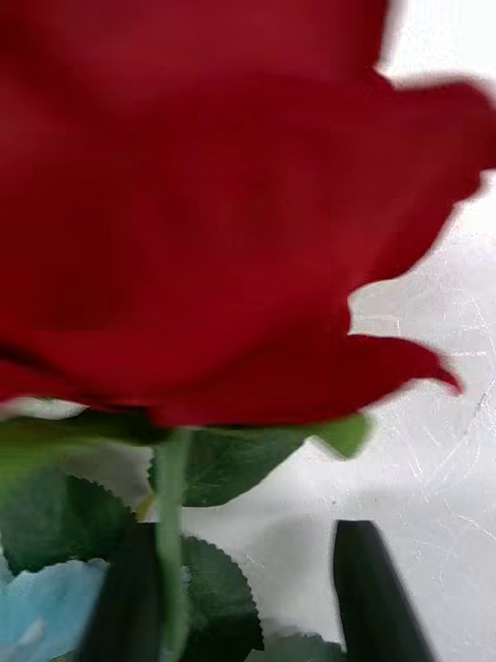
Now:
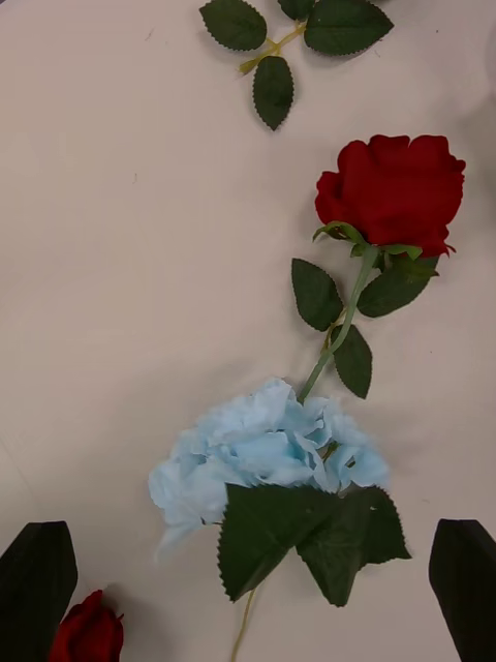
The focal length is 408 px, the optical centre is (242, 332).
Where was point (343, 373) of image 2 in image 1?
out of view
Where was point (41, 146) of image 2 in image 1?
out of view
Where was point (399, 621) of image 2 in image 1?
out of view
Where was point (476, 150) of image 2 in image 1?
out of view
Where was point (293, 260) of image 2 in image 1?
out of view
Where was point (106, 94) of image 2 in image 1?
out of view
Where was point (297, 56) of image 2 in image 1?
out of view
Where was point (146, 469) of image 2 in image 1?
out of view
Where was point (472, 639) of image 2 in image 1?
on the gripper
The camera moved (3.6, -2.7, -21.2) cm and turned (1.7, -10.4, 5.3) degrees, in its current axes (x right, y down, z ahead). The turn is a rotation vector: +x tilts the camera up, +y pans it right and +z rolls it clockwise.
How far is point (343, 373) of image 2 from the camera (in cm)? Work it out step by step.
Match in image 1: out of view, so can't triangulate
Estimated depth ≈ 29.9 cm
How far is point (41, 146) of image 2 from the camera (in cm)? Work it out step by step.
Match in image 1: out of view, so can't triangulate
Estimated depth ≈ 30.8 cm
